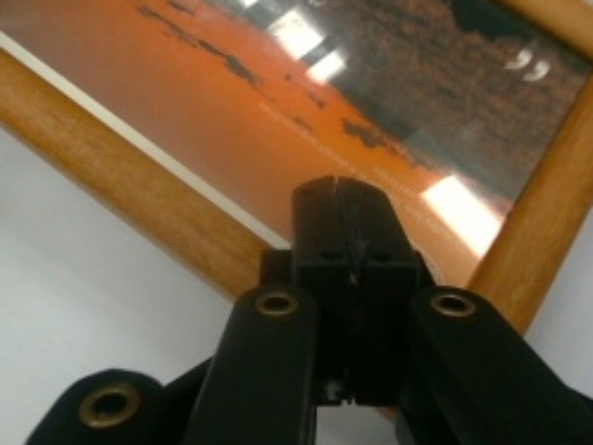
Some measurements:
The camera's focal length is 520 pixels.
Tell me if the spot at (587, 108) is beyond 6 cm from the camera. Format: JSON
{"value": true}
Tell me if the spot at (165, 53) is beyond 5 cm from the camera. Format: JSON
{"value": true}
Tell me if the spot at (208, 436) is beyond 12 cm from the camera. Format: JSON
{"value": false}
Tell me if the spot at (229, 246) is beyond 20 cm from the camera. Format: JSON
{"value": false}
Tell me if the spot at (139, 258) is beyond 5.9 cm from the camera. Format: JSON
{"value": true}
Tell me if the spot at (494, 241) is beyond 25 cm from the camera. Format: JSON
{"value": false}
